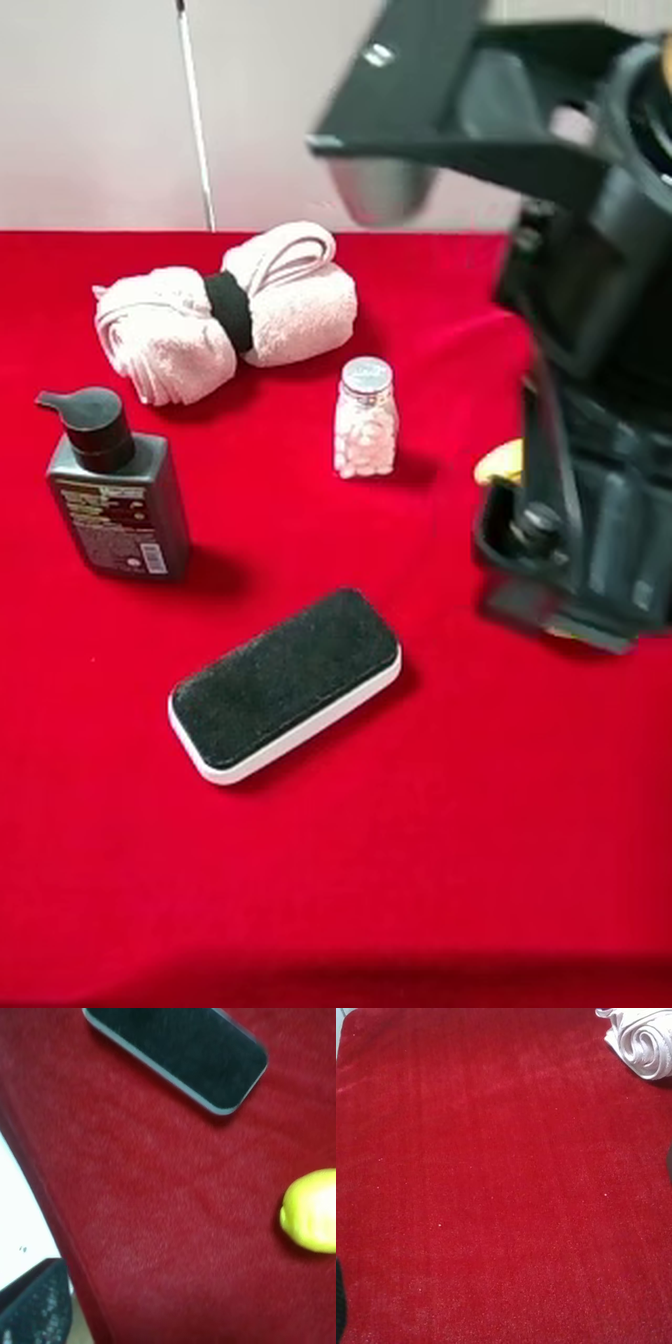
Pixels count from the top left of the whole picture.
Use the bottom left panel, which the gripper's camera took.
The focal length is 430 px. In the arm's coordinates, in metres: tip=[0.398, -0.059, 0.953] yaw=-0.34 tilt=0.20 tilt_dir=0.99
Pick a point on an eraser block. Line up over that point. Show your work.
Eraser block: pixel (177, 1052)
Where the gripper would land: (192, 1159)
Gap right in the picture ~ -0.012 m
Gap up in the picture ~ 0.079 m
Picture right, in the arm's axes = (cos(yaw), sin(yaw)) = (cos(-0.34), sin(-0.34)) = (0.943, -0.333)
Picture up, in the arm's axes = (-sin(yaw), cos(yaw)) = (0.333, 0.943)
Move = gap right * picture right + gap up * picture up = -0.012 * (0.943, -0.333) + 0.079 * (0.333, 0.943) = (0.015, 0.078) m
Target = tip + move = (0.398, -0.059) + (0.015, 0.078) = (0.413, 0.019) m
Distance to move = sqrt(0.015**2 + 0.078**2) = 0.079 m
Lined up already (within 0.02 m)? 0.079 >= 0.02, so no
